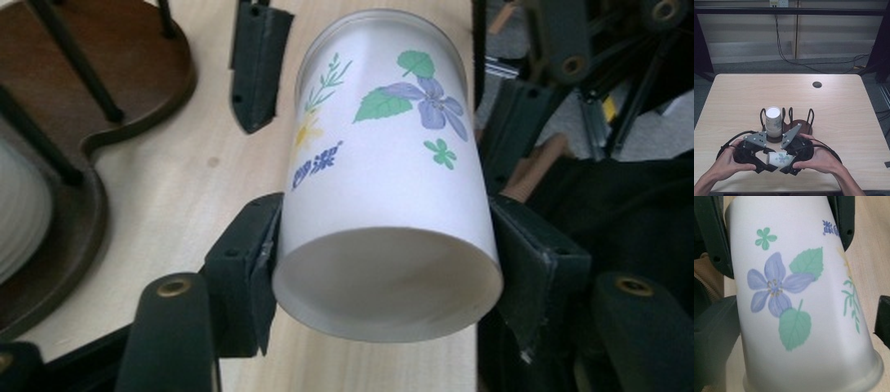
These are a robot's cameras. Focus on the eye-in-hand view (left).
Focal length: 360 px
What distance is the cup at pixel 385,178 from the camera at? 66 millimetres
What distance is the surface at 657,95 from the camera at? 1197 millimetres
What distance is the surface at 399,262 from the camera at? 69 millimetres
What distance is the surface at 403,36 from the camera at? 94 millimetres
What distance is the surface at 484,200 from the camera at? 78 millimetres
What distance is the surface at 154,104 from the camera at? 186 millimetres
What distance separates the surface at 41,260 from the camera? 142 millimetres
